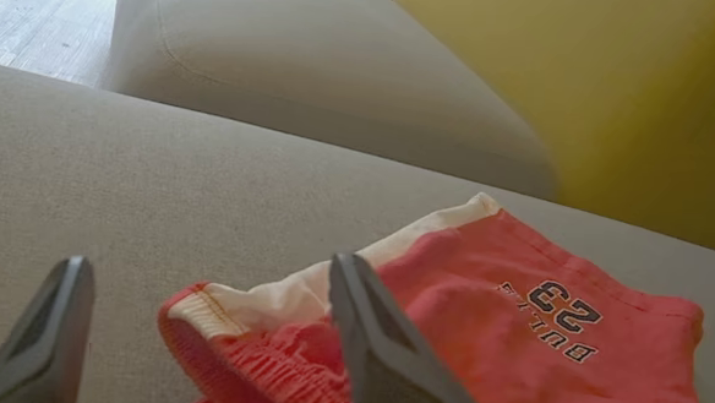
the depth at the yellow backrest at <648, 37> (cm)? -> Roughly 83.5 centimetres.
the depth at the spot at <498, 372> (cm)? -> Roughly 27.5 centimetres.
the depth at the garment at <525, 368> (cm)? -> Roughly 28.8 centimetres.
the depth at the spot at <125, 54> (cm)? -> Roughly 70.2 centimetres.
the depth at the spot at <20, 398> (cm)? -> Roughly 7.1 centimetres.
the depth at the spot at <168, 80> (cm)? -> Roughly 61.7 centimetres.
